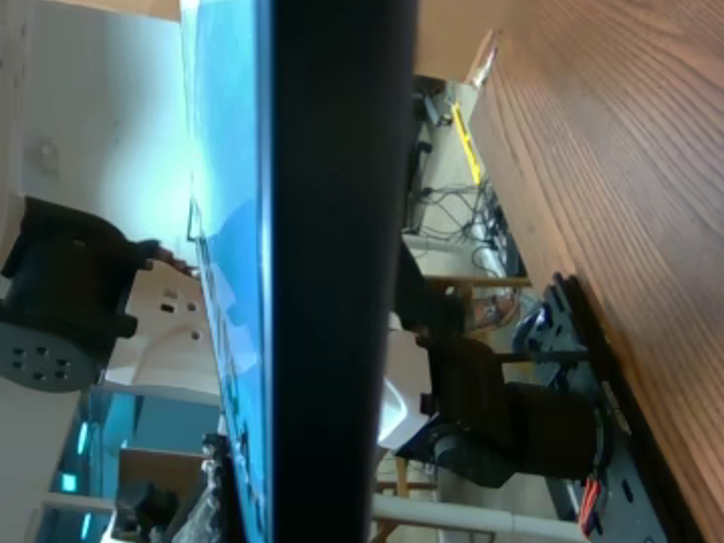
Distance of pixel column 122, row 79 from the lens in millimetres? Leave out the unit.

4078

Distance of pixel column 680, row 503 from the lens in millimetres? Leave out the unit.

428

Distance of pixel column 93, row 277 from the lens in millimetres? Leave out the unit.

357

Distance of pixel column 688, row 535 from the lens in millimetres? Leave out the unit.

418

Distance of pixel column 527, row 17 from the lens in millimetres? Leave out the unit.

792

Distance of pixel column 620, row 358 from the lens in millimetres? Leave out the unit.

512

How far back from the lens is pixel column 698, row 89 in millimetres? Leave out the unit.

476

